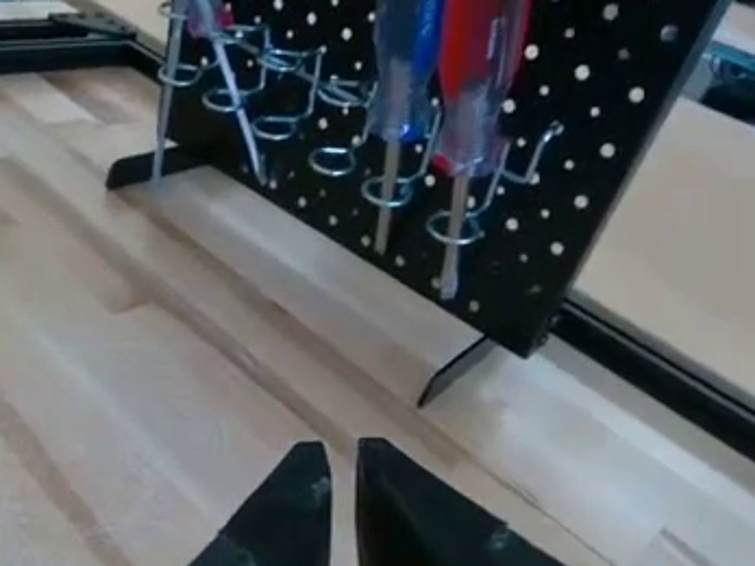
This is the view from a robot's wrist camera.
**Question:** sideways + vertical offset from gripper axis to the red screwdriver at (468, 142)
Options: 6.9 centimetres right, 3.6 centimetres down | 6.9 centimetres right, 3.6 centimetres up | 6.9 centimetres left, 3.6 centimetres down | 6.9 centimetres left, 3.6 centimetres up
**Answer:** 6.9 centimetres right, 3.6 centimetres up

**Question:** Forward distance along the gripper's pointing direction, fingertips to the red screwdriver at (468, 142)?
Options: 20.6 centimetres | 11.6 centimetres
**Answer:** 20.6 centimetres

